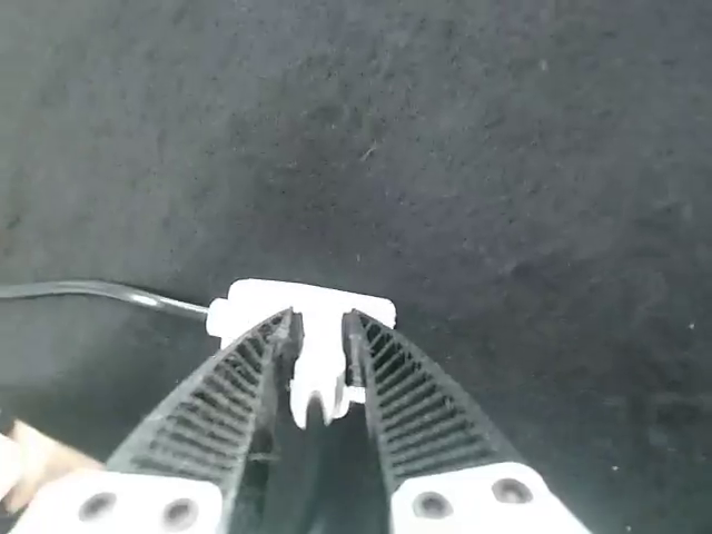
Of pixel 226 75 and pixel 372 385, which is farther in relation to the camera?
pixel 226 75

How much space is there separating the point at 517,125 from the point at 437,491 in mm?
106

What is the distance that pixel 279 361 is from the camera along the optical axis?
0.113m

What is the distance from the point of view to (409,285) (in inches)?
5.93

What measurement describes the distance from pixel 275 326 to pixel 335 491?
59 mm

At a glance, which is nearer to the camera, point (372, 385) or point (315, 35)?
point (372, 385)

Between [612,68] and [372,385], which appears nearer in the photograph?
[372,385]

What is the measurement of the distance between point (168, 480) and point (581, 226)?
0.121 meters

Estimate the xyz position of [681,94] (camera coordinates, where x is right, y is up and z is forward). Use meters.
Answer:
(0.087, 0.048, 0.138)

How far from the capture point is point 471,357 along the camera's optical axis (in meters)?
0.149

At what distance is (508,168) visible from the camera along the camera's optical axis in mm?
145

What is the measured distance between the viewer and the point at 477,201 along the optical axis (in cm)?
14.7

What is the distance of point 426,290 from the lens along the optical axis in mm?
150

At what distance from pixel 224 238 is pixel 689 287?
0.447 feet

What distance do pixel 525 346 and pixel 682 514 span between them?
0.064 metres

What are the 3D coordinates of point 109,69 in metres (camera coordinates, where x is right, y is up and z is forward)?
(-0.082, 0.063, 0.161)

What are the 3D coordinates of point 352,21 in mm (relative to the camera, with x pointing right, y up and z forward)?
(-4, 73, 150)

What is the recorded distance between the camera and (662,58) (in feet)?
0.454

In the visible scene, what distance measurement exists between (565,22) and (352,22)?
0.061 meters

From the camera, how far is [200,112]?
0.516 ft

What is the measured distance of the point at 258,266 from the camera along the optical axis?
0.157m
